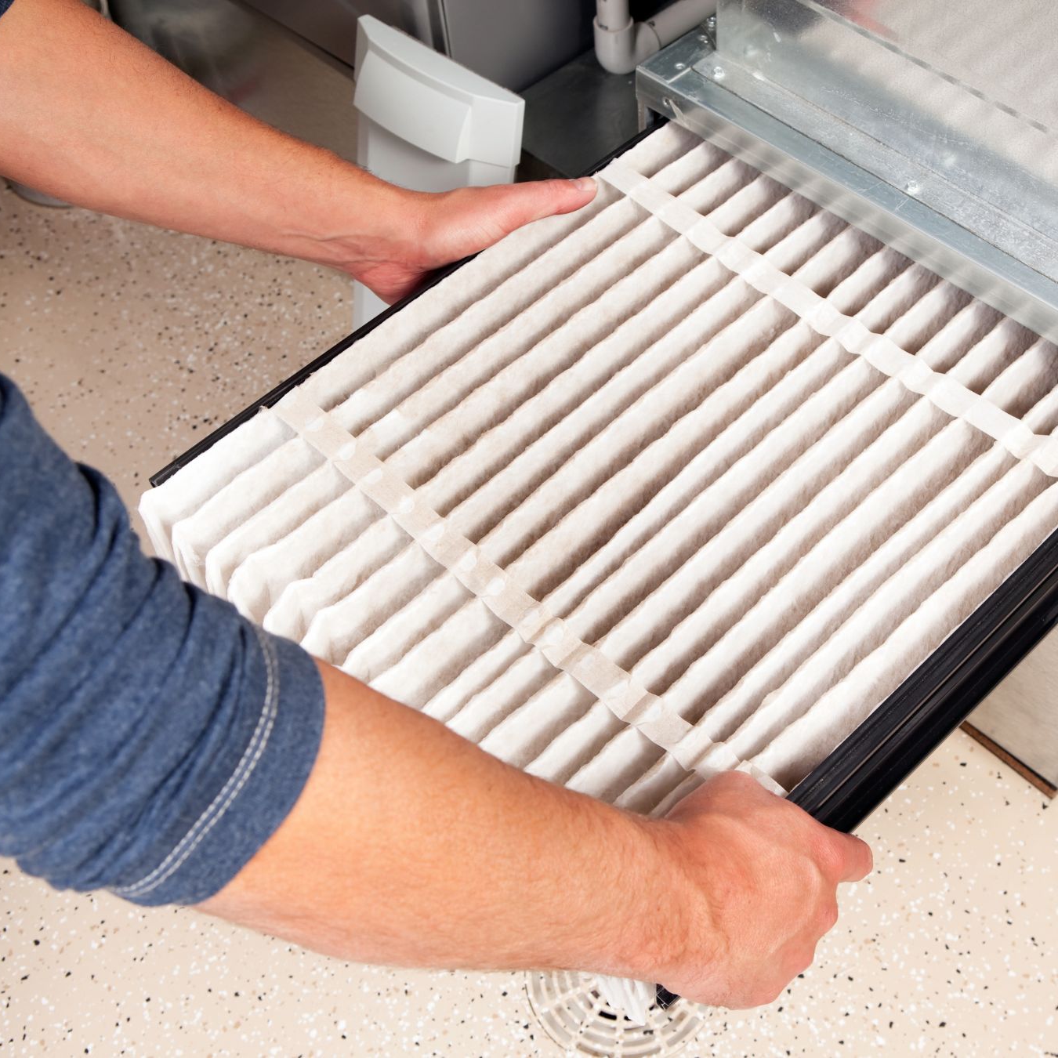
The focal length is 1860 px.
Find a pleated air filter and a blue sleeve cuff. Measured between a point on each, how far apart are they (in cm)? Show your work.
Pleated air filter: pixel (657, 486), depth ≈ 113.9 cm
Blue sleeve cuff: pixel (248, 780), depth ≈ 82.4 cm
Difference across the image ≈ 22.4 cm
Depth difference = 113.9 - 82.4 = 31.5 cm
Total distance = sqrt(difference across the image^2 + depth difference^2) = sqrt(22.4^2 + 31.5^2) = 38.7 cm
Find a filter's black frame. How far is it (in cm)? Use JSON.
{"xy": [997, 635], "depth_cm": 104.6}
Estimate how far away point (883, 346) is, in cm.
118.4
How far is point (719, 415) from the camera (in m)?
1.165
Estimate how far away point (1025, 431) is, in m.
1.137
